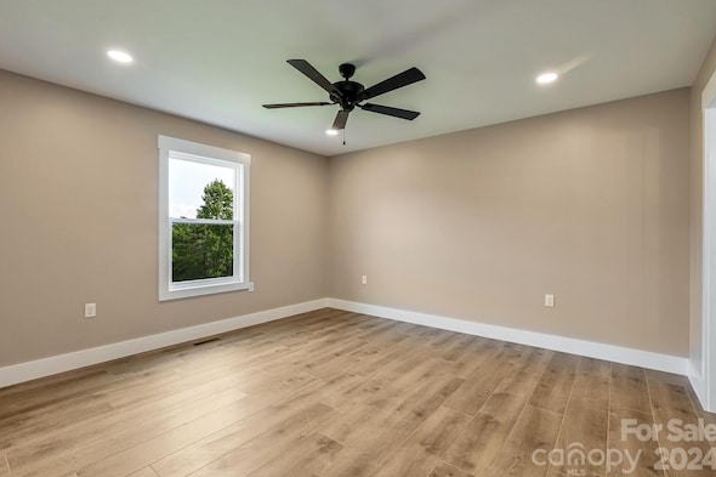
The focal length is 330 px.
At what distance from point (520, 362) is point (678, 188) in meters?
2.09

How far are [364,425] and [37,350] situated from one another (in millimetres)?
2841

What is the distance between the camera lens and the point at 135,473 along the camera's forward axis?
1.68 m

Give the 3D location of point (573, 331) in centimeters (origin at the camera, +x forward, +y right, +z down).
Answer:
(340, 221, 96)

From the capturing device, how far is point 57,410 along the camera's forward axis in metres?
2.27

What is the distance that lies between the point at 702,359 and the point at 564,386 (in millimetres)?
980

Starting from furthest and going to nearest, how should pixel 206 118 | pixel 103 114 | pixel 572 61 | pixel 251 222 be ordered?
pixel 251 222 > pixel 206 118 > pixel 103 114 > pixel 572 61

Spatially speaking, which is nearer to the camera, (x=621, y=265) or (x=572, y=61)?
(x=572, y=61)

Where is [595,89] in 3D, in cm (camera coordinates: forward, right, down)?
(289, 211, -133)

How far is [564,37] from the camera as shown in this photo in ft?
7.02

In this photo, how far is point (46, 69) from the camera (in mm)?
2596

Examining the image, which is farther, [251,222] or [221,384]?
[251,222]

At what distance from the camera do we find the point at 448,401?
2.44 metres

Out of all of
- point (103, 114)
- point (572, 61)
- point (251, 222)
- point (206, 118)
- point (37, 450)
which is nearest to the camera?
point (37, 450)

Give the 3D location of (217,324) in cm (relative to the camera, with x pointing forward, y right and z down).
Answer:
(402, -171, 104)

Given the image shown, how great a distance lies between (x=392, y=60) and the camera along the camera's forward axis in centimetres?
242

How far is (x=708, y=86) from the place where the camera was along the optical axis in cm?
223

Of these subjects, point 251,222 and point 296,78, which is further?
point 251,222

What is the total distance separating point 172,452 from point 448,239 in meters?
3.45

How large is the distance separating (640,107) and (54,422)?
17.2 feet

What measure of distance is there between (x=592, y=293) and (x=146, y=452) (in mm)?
3855

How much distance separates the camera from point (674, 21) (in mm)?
1966

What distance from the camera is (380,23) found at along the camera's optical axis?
202cm
